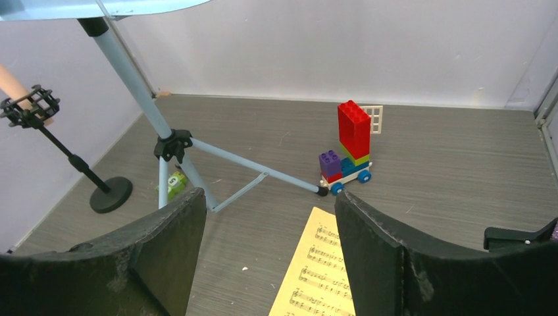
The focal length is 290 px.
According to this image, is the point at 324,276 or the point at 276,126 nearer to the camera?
the point at 324,276

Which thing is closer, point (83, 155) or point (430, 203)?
point (430, 203)

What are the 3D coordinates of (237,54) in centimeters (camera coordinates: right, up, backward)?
(-11.0, 31.4, -83.1)

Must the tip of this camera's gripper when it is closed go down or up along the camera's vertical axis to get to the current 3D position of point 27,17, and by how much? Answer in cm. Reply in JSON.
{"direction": "up", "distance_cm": 13.8}

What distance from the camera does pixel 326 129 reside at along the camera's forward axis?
74.0 centimetres

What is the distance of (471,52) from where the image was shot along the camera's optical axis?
62.0 centimetres

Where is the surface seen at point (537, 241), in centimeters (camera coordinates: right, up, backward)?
(23.6, -7.2, -25.4)

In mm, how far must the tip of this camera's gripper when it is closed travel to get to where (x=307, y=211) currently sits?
451

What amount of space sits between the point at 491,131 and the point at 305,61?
1.544ft

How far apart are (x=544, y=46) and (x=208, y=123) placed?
81.2 cm

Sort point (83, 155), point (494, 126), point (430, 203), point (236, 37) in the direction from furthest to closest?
1. point (83, 155)
2. point (236, 37)
3. point (494, 126)
4. point (430, 203)

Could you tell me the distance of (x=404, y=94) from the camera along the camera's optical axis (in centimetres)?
74.1

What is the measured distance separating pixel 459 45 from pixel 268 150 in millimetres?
492

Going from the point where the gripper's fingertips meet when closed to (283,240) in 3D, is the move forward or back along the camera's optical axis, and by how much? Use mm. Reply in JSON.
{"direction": "forward", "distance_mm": 406}

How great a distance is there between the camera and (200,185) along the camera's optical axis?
1.746 ft

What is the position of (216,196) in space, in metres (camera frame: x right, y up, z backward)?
(-0.139, -0.082, -0.667)

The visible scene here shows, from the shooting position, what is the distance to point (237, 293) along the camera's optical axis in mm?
505

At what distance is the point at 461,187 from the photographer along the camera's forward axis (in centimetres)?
55.1

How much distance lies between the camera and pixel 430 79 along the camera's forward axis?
0.691 metres

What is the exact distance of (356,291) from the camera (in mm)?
111

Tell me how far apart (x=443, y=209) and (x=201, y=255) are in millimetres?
478

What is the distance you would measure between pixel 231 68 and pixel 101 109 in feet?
1.495

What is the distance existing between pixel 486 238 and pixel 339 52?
22.39 inches

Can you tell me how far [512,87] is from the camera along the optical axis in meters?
0.641

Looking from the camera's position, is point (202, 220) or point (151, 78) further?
point (151, 78)

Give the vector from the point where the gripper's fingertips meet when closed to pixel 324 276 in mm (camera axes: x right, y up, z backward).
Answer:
(89, -182, -345)

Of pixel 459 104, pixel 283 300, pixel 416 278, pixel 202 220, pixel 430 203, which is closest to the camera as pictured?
pixel 416 278
